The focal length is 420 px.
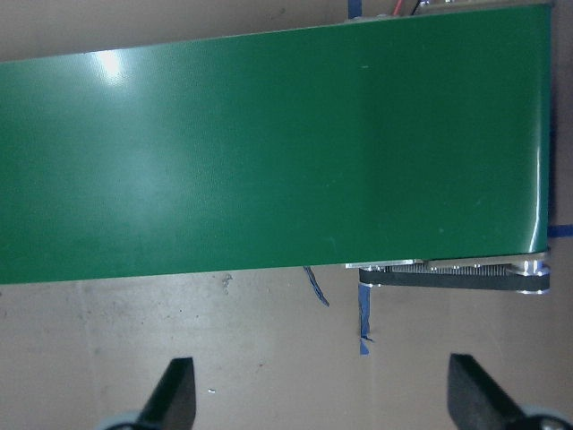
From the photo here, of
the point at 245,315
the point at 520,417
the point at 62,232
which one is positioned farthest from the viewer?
the point at 245,315

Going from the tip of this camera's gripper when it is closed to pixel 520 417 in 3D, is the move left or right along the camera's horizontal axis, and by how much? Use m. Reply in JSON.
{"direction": "right", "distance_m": 0.049}

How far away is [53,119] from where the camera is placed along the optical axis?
277 millimetres

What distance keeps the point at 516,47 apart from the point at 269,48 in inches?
5.88

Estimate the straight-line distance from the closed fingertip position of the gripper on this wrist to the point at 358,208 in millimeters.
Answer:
132

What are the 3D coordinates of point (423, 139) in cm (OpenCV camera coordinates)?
(8.5, -4.8, 26.2)

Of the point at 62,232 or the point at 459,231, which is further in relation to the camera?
the point at 62,232

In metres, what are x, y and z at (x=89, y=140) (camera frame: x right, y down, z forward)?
(-0.132, -0.050, 0.278)

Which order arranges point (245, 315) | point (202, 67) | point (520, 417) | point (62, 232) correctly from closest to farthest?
point (520, 417) → point (202, 67) → point (62, 232) → point (245, 315)

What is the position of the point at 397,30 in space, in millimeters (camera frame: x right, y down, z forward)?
(66, -112, 252)

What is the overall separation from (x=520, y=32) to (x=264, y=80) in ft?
0.51

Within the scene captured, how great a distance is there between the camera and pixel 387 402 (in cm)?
37.1

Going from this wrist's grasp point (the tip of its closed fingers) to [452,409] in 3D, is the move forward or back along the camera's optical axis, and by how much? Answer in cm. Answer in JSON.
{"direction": "back", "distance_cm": 1.9}

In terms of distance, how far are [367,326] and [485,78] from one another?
21.6 centimetres

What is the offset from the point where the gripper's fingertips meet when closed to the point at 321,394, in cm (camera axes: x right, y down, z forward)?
(1.8, 10.4, 21.4)

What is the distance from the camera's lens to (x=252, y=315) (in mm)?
366

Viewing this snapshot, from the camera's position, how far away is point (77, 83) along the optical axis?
0.27m

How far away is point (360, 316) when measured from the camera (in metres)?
0.36

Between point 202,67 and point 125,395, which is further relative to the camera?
point 125,395

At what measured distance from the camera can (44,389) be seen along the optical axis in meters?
0.39

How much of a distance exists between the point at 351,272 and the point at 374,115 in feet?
0.47

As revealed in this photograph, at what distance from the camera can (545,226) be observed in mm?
265

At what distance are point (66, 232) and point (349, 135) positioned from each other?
0.20 meters

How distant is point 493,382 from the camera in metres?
0.12

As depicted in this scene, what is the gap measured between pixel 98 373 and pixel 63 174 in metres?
0.20

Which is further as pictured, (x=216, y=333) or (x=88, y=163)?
(x=216, y=333)

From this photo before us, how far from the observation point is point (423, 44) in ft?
0.83
